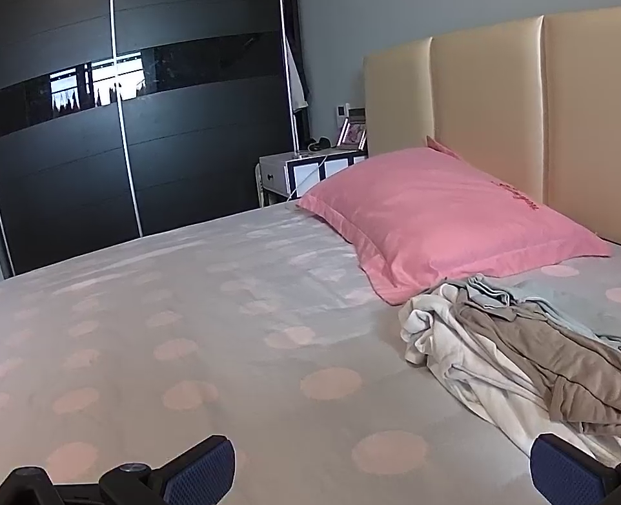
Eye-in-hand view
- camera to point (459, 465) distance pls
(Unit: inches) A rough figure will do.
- 15 in
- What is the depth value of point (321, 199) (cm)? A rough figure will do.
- 135 cm
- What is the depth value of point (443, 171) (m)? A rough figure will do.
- 1.06 m
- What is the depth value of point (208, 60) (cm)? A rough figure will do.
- 237 cm
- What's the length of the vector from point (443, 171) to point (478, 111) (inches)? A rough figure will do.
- 12 in
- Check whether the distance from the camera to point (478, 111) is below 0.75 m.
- no
